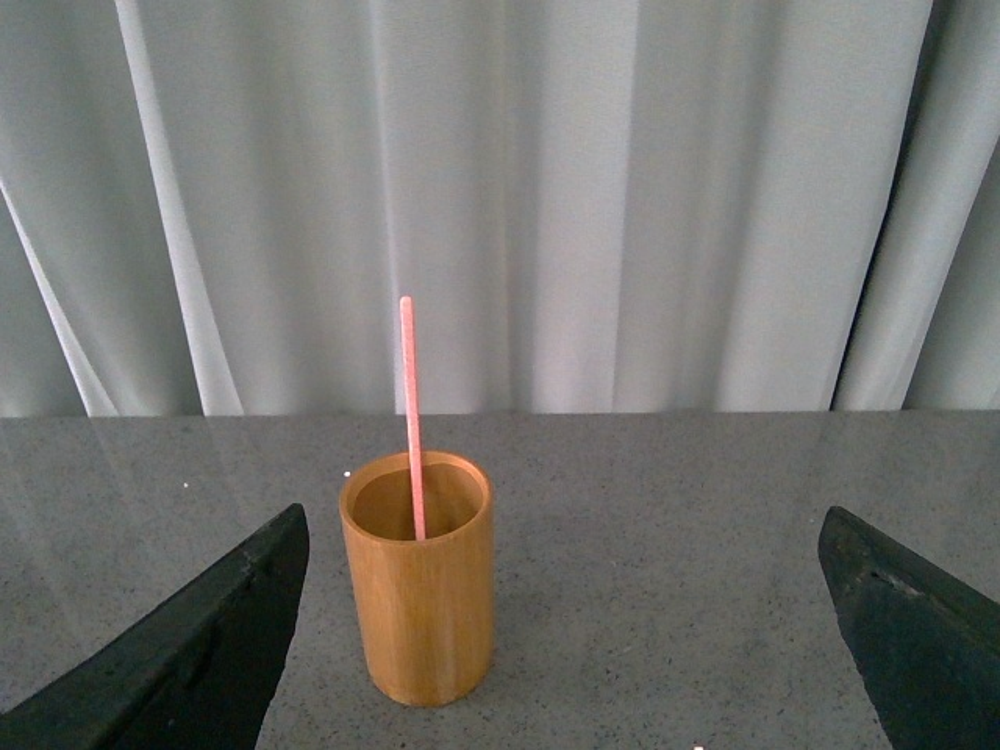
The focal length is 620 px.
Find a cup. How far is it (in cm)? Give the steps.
Pixel: (422, 592)
Opposite edges: (352, 582), (493, 575)
Size in pixels = √((493 − 352)² + (582 − 575)²) = 141 px
True size ≈ 7.8 cm
Depth = focal length × true size / size in pixels = 620 × 7.8 / 141 = 34.3 cm
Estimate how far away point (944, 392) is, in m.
0.660
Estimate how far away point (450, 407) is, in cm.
65.6
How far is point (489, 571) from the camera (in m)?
0.355
